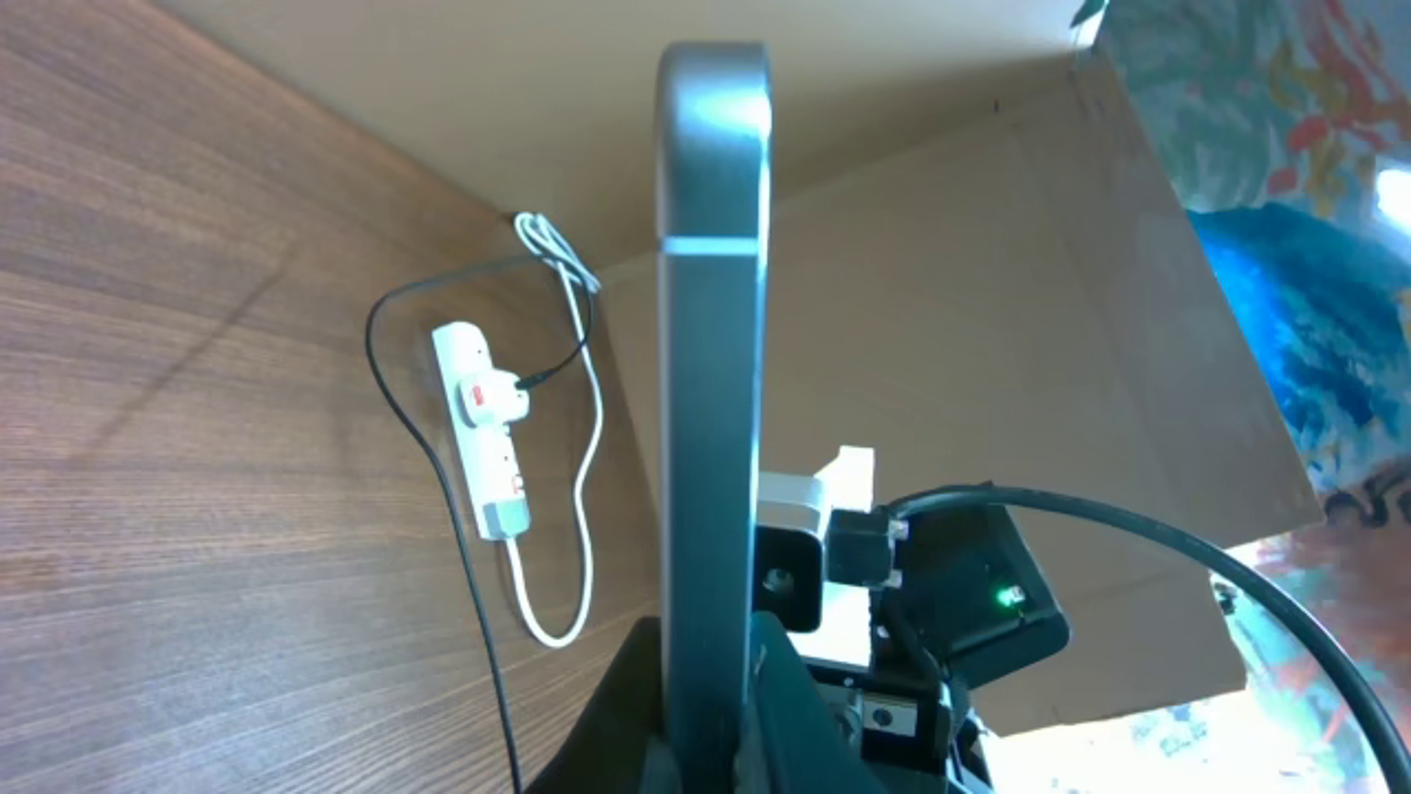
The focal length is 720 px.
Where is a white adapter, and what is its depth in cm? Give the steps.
Location: (488, 404)
Edge pixels: (470, 325), (518, 532)
Apparent size = √((518 - 470)² + (532 - 325)²) = 212 px
True size ≈ 19.8 cm
Depth = focal length × true size / apparent size = 720 × 19.8 / 212 = 67.2 cm
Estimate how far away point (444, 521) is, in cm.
59.4
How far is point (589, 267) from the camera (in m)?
1.08
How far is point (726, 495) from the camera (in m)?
0.07
